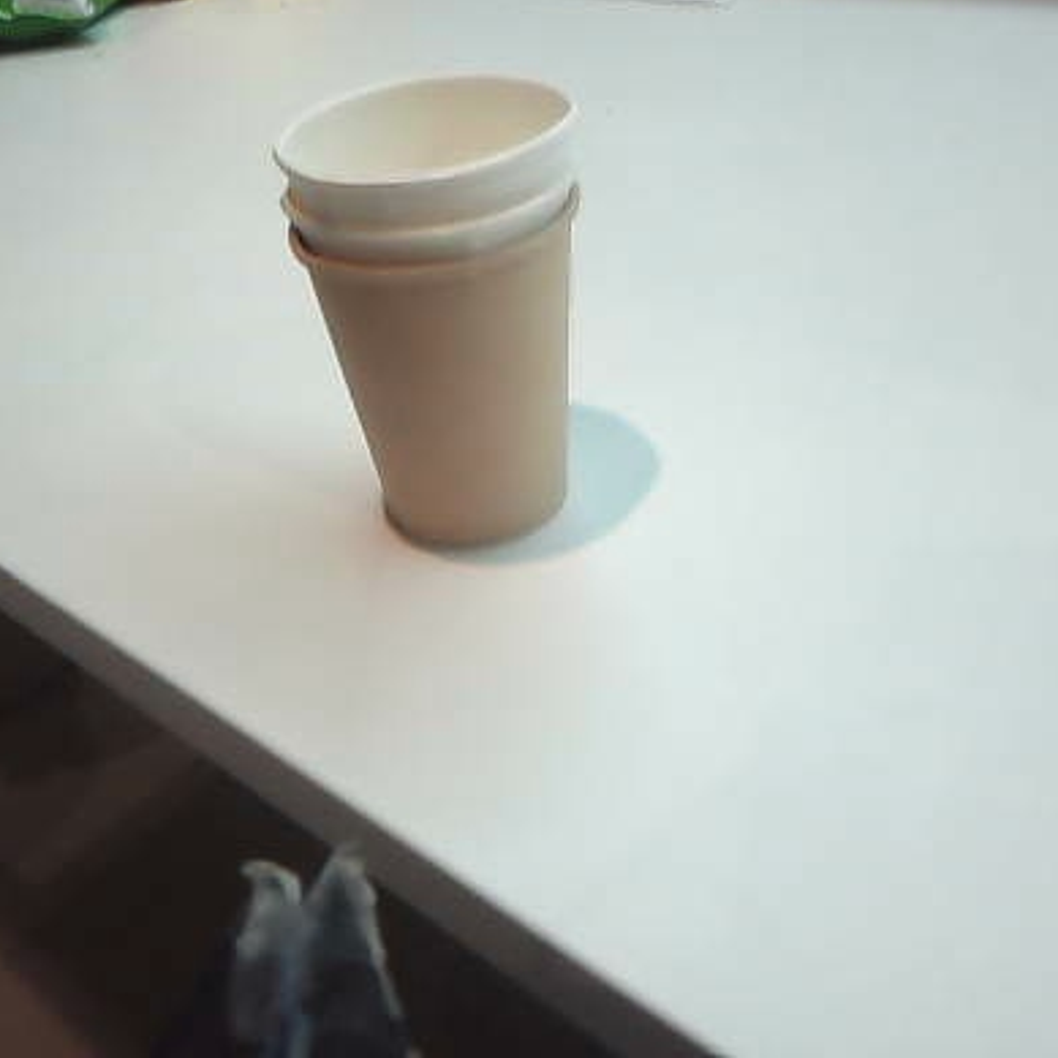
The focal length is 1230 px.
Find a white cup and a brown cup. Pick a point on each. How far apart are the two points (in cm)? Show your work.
White cup: pixel (414, 180), depth ≈ 27.8 cm
Brown cup: pixel (450, 349), depth ≈ 30.2 cm
Difference across the image ≈ 3.8 cm
Depth difference = 30.2 - 27.8 = 2.4 cm
Distance = √(difference across the image² + depth difference²) = √(3.8² + 2.4²) = 4.5 cm
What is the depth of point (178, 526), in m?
0.38
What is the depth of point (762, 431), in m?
0.37
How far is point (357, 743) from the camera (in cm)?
29.1
